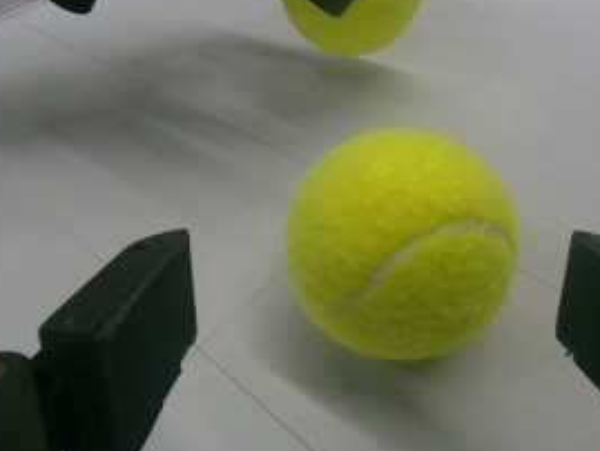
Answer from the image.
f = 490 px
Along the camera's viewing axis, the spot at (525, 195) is 19.2 centimeters out.
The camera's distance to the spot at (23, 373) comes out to 6.3 centimeters.
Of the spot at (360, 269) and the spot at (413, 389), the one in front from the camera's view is the spot at (360, 269).
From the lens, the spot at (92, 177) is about 24.4 centimeters away.
